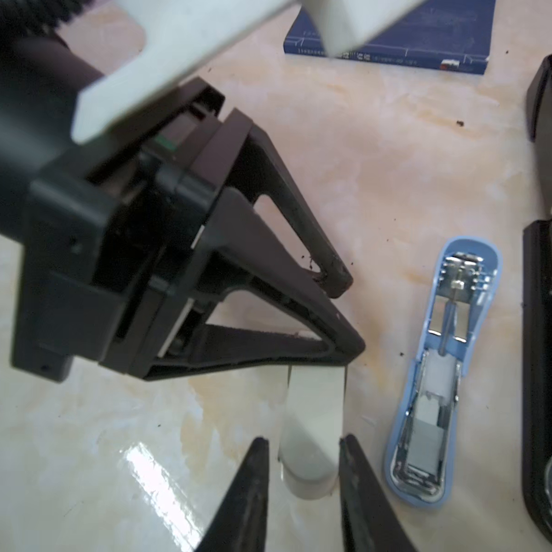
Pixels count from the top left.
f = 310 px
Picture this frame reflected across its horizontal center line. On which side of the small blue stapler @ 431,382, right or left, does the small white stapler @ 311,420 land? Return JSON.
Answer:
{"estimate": "left"}
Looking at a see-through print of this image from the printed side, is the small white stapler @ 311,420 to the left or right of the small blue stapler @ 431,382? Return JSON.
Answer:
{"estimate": "left"}
